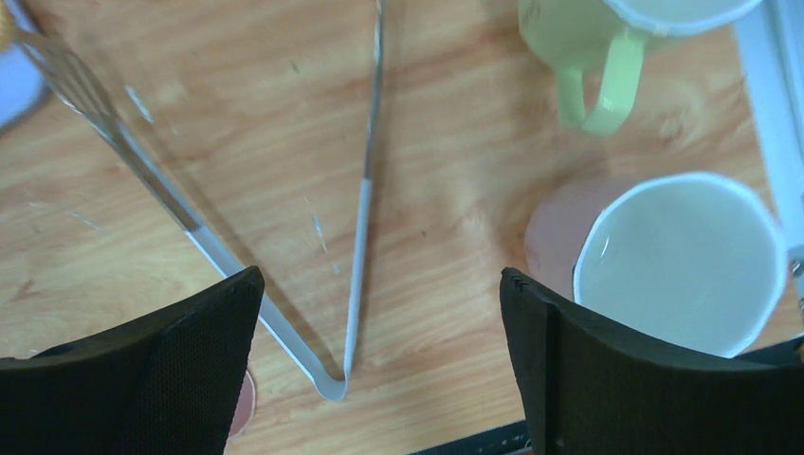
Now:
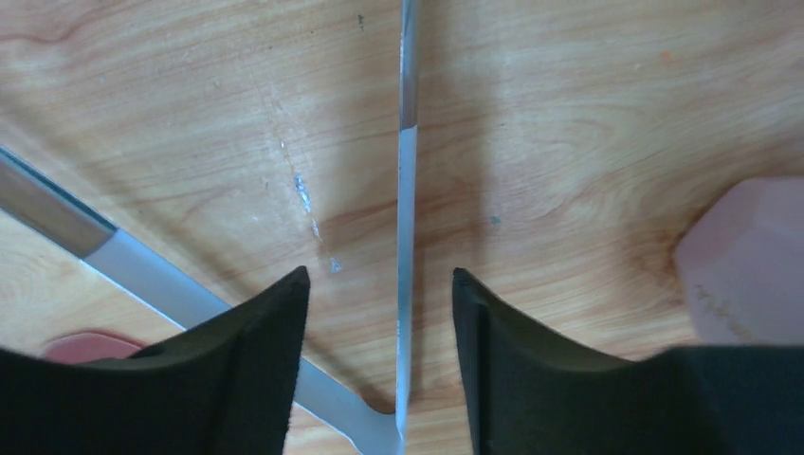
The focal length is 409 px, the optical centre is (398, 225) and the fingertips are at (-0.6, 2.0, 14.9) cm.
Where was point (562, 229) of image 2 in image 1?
[461, 236]
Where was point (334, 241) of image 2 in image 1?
[335, 254]
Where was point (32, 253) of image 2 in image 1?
[160, 277]
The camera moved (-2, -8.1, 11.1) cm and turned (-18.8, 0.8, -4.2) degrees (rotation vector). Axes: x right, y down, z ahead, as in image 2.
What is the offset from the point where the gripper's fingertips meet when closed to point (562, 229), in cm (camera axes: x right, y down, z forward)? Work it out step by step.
Same point in image 1: (461, 236)
Lens distortion: small
With the camera's turn undone = (461, 236) rotated by (18.8, -0.8, 4.2) degrees = (462, 103)
Parallax in y = 103 - 229 = -126 px
Pixels from centre = 103 - 225 = -122 px
Depth = (focal length * move down - pixels from centre * move ahead) / parallax = (409 * (-8.1) - (-122) * 11.1) / (-126) = (-3312.9 - (-1354.2)) / (-126) = -1958.7 / (-126) = 15.5 cm
Right of the camera = (x - centre x) * depth / focal length = (562 - 398) * 15.5 / 409 = 6.2 cm
Down from the camera = (y - centre y) * depth / focal length = (229 - 225) * 15.5 / 409 = 0.2 cm
From the fingertips = (right, down, depth) - fingertips = (6.2, 0.2, 15.5) - (-0.6, 2.0, 14.9) = (6.8, -1.8, 0.6) cm
Between the fingers? no
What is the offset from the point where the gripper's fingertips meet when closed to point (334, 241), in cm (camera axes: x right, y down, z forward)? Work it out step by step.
Same point in image 1: (335, 254)
Lens distortion: small
With the camera's turn undone = (335, 254) rotated by (18.8, -0.8, 4.2) degrees = (330, 112)
Parallax in y = 112 - 241 = -129 px
Pixels from centre = 112 - 225 = -113 px
Depth = (focal length * move down - pixels from centre * move ahead) / parallax = (409 * (-8.1) - (-113) * 11.1) / (-129) = (-3312.9 - (-1254.3)) / (-129) = -2058.6 / (-129) = 16.0 cm
Right of the camera = (x - centre x) * depth / focal length = (334 - 398) * 16.0 / 409 = -2.5 cm
Down from the camera = (y - centre y) * depth / focal length = (241 - 225) * 16.0 / 409 = 0.6 cm
From the fingertips = (right, down, depth) - fingertips = (-2.5, 0.6, 16.0) - (-0.6, 2.0, 14.9) = (-1.9, -1.4, 1.1) cm
Between the fingers? no
